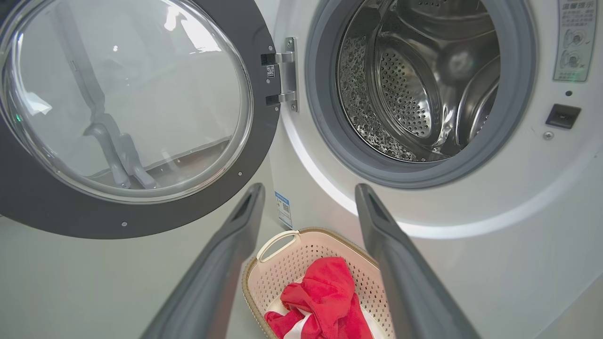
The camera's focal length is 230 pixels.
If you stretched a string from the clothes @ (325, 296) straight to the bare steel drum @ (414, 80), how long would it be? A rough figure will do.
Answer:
Around 58 centimeters, point to point.
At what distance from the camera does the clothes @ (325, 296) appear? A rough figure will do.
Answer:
Close to 40 centimeters.
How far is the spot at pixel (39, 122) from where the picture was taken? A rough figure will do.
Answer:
About 25 centimeters.
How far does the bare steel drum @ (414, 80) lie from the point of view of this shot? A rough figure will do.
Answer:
I'd estimate 62 centimeters.
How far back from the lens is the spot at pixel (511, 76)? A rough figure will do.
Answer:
That's 22 centimeters.
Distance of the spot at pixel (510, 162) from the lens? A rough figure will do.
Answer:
That's 25 centimeters.
